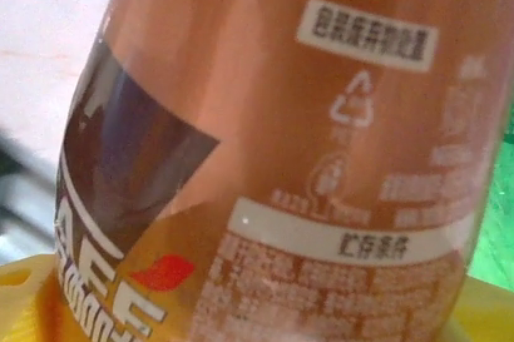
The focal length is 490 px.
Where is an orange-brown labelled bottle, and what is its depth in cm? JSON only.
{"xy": [314, 92], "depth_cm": 4.2}
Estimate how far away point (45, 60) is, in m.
0.21
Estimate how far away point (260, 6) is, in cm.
4.2
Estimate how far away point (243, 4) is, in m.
0.04
